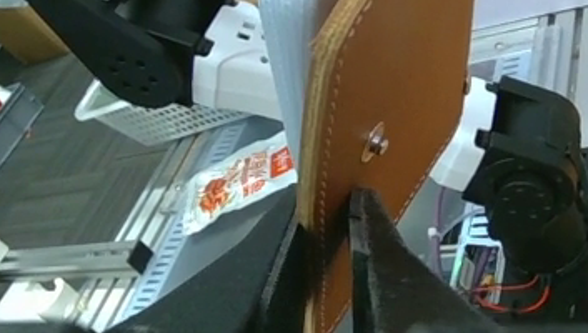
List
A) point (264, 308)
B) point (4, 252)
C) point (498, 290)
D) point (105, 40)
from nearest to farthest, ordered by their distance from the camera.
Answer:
point (264, 308)
point (105, 40)
point (498, 290)
point (4, 252)

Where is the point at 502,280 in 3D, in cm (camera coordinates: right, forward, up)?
(16.1, 54.6, -8.7)

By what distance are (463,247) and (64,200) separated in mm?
2539

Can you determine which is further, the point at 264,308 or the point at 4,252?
the point at 4,252

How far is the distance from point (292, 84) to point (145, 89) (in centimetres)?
37.0

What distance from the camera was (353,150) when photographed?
12.6 cm

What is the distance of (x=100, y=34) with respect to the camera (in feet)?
1.442

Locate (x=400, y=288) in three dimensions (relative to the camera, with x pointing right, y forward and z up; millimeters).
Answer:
(13, 90, -15)

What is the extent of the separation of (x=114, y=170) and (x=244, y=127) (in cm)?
202.9

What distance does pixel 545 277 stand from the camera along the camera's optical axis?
51.8 cm

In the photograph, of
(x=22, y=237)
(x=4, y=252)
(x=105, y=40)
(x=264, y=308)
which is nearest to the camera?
(x=264, y=308)

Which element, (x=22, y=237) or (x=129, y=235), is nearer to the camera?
(x=129, y=235)

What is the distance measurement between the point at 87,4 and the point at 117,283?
1.524ft

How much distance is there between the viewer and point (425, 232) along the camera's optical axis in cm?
62.9

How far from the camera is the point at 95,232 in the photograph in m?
2.588

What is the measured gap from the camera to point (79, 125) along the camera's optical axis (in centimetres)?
335.5

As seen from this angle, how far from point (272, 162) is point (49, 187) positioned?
8.051 feet

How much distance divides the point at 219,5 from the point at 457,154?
182mm

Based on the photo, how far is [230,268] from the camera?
10.0 cm

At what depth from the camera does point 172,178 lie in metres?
0.922

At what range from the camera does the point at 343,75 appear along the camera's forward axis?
11.1 centimetres

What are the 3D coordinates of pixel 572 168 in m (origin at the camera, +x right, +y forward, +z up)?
(0.177, 0.442, -0.002)

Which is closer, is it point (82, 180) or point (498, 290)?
point (498, 290)
